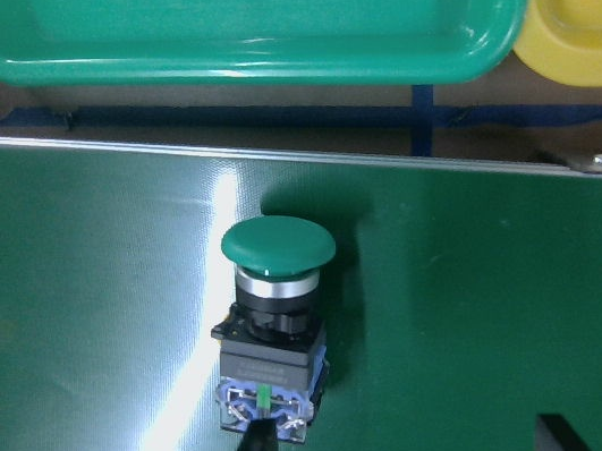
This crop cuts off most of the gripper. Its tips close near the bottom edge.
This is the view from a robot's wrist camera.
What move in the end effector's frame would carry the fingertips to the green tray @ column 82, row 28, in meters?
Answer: Shift 0.148 meters to the left, 0.151 meters up and 0.109 meters forward.
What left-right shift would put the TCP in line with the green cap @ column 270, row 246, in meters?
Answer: It's 0.043 meters to the left.
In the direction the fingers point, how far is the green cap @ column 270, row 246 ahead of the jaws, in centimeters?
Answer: 1.8 centimeters forward.
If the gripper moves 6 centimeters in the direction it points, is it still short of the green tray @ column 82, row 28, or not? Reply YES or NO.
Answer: YES
